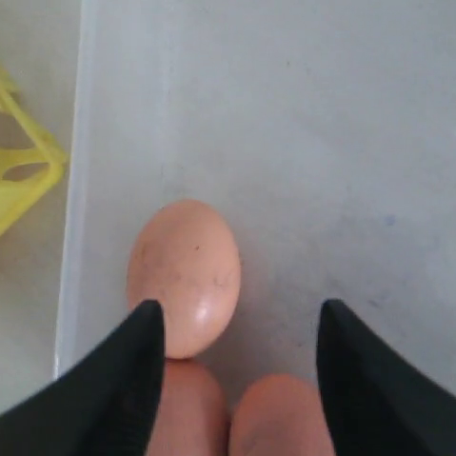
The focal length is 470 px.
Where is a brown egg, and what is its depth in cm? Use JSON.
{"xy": [185, 267], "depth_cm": 15.8}
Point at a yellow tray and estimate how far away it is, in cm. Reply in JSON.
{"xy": [8, 195], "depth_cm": 19.7}
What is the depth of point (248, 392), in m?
0.168
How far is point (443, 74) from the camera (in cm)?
19.2
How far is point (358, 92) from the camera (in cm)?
20.1
